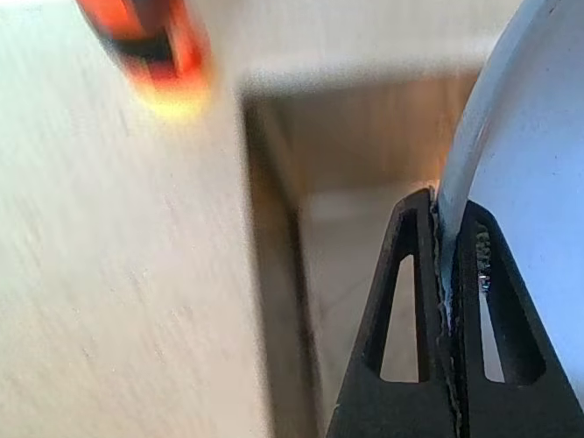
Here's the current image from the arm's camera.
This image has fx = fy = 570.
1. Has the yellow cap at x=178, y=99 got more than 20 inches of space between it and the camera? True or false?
false
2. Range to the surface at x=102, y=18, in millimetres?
It's roughly 335 millimetres from the lens.
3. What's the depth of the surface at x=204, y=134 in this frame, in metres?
That's 0.384 metres.
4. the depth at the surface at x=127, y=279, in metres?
About 0.355 metres from the camera.
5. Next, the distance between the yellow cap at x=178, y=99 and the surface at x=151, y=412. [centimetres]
About 19.6 centimetres, straight-line.
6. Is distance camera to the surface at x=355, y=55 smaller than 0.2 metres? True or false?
false
